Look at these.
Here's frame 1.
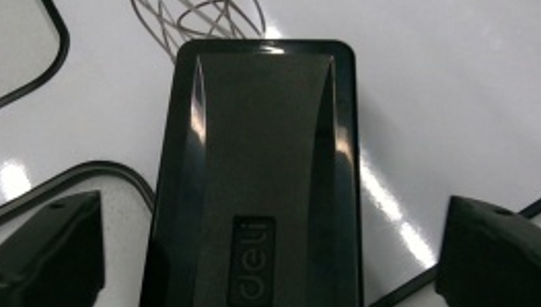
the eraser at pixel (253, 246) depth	0.085 meters
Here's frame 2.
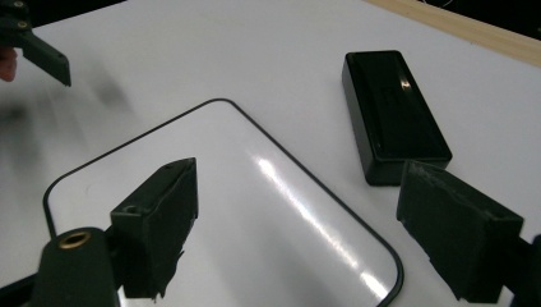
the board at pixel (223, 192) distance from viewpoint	0.192 meters
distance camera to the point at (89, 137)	0.241 meters
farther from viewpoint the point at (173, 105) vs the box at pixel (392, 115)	the point at (173, 105)
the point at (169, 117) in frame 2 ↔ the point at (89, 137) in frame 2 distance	0.069 meters
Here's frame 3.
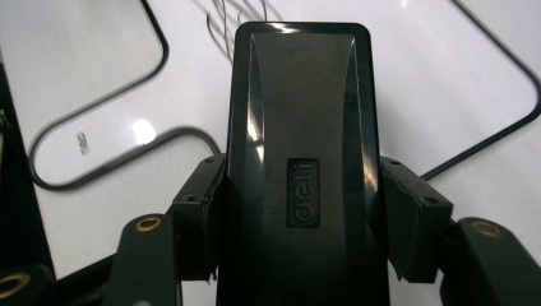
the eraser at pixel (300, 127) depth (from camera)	0.079 meters
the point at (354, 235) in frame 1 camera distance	0.086 meters
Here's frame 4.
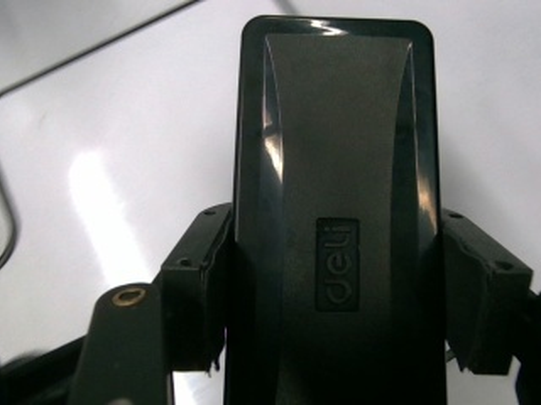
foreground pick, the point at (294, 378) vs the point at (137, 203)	the point at (294, 378)
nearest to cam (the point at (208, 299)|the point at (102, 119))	the point at (208, 299)
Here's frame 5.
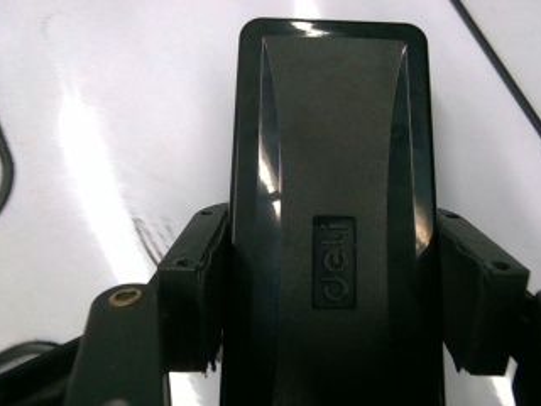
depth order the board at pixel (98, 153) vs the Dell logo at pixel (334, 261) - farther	the board
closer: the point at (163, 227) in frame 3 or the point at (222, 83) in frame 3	the point at (163, 227) in frame 3
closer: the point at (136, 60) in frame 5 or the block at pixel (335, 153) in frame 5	the block at pixel (335, 153) in frame 5
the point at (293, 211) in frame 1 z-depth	0.088 meters
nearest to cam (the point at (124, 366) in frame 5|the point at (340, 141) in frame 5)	the point at (124, 366) in frame 5
